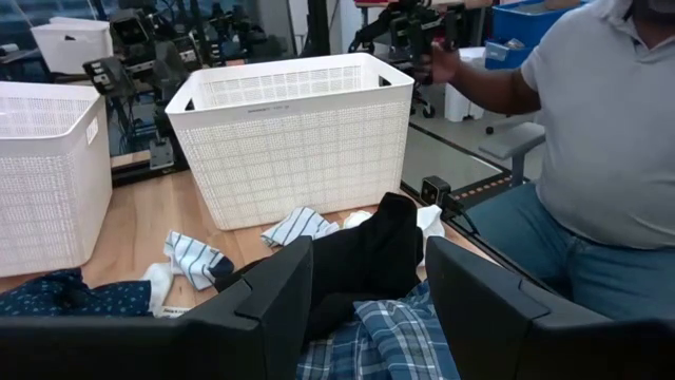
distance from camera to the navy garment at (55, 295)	37.0cm
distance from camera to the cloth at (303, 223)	54.6cm
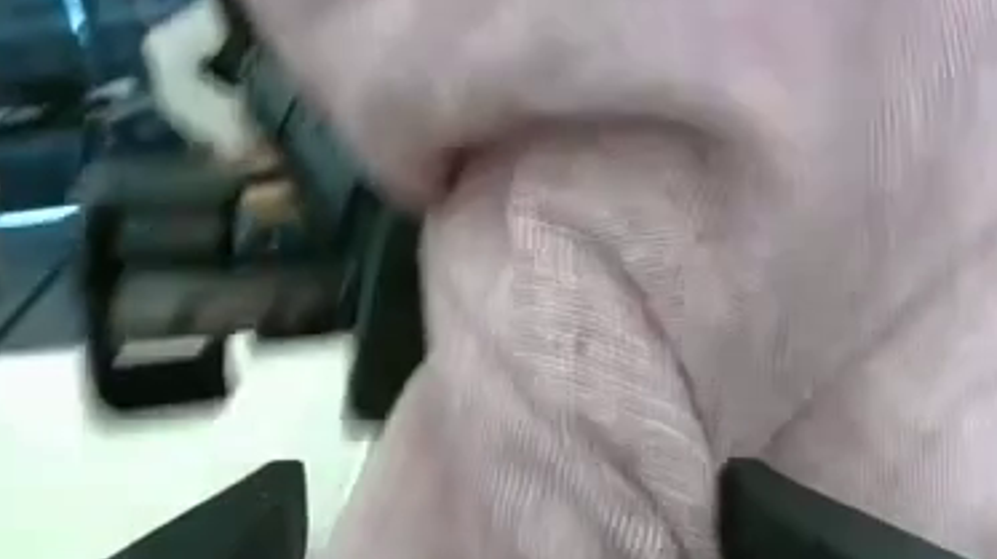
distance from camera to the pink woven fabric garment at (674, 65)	11.4cm
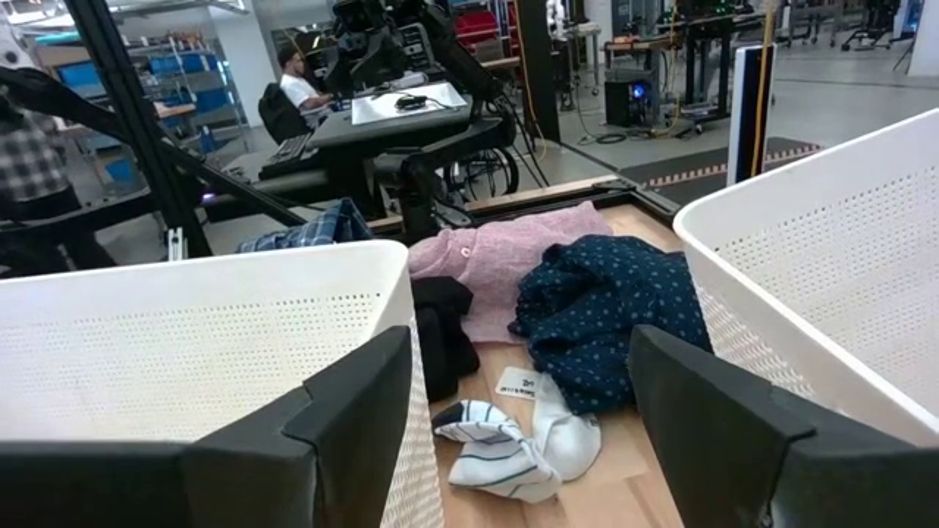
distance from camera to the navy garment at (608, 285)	43.1cm
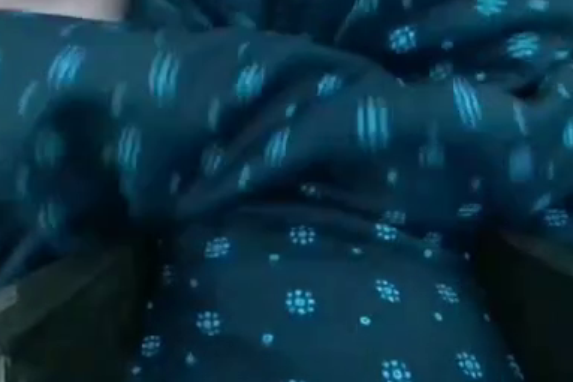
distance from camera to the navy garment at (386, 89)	8.8cm
